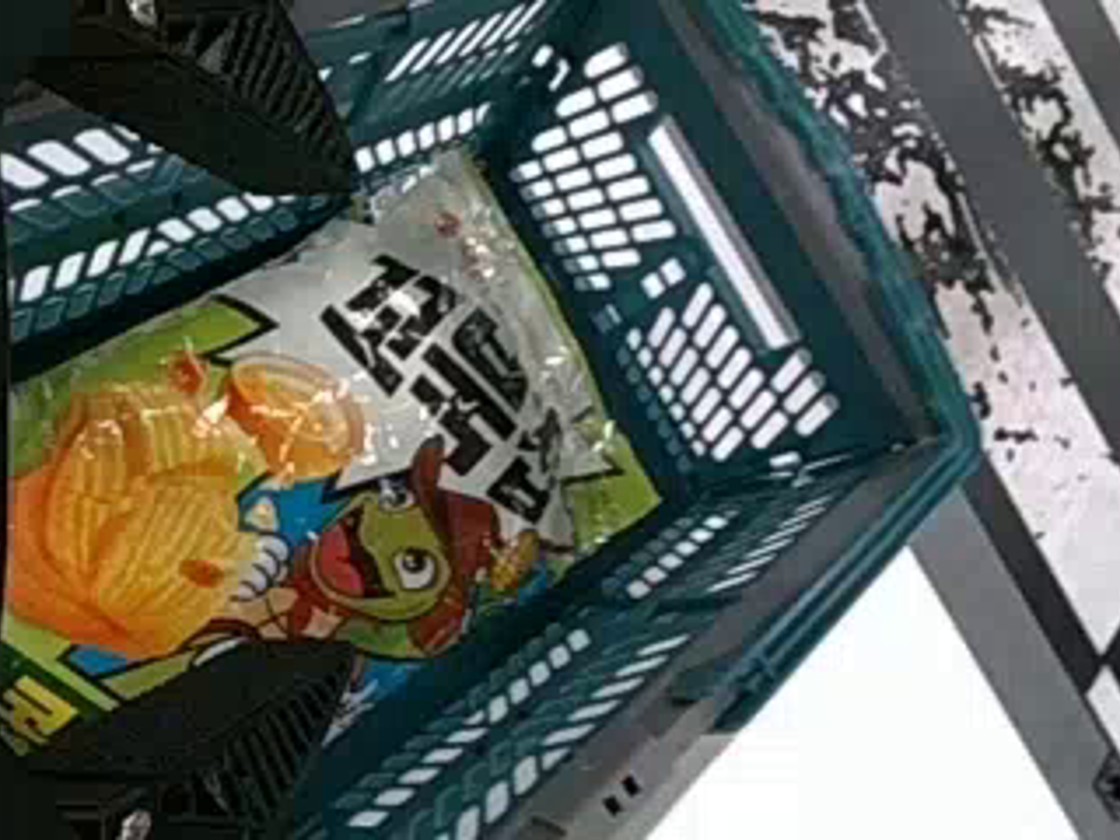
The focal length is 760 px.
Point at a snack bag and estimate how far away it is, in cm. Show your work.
Position in the image: (327, 463)
Edge pixels: (169, 315), (379, 702)
Span in the image = √((379 - 169)² + (702 - 315)²) = 440 px
Physical span ≈ 14.0 cm
Distance = focal length · physical span / span in the image = 760 · 14.0 / 440 = 24.2 cm
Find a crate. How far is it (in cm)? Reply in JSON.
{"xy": [544, 61], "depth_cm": 28.1}
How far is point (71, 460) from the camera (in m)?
0.21
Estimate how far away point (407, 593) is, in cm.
25.0
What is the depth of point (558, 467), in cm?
29.8
